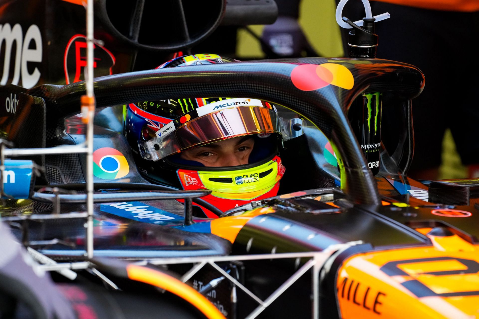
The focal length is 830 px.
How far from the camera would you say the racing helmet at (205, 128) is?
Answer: roughly 146cm
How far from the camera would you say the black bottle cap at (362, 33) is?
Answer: roughly 143cm
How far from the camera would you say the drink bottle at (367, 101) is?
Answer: roughly 143cm
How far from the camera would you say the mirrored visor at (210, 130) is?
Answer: roughly 146cm
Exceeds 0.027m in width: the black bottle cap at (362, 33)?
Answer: yes
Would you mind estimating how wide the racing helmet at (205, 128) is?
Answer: roughly 24cm
